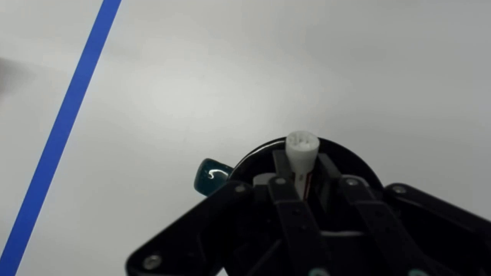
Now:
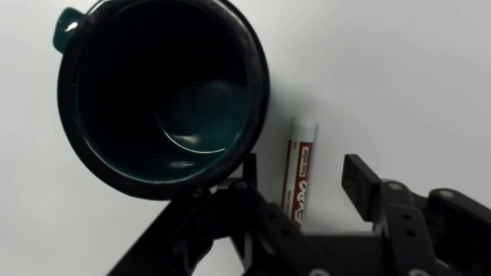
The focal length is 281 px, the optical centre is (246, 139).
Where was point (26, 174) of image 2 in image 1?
out of view
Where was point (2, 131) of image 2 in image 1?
[102, 246]
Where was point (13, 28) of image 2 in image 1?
[125, 157]
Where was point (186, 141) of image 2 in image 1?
hidden
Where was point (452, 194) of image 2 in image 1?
on the gripper
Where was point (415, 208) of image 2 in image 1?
on the gripper
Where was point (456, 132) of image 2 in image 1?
out of view
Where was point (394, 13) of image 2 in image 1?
[446, 143]
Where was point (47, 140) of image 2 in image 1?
hidden
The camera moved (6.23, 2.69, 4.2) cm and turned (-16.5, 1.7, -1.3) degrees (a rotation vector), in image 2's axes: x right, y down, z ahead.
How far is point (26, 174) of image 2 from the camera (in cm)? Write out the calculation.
In image 1: out of view, so can't triangulate
Depth: about 24.6 cm
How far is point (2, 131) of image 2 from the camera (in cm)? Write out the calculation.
In image 1: (102, 246)
Lens distortion: small
Without the rotation = (102, 246) rotated by (16.5, -1.7, 1.3) degrees = (99, 158)
Disparity in x = 99 - 2 = 97 px
Pixels from centre = 99 - 246 = -147 px
Depth = (focal length * move right - pixels from centre * move ahead) / disparity = (281 * 6.23 - (-147) * 4.2) / 97 = (1750.63 - (-617.4)) / 97 = 2368.03 / 97 = 24.4 cm
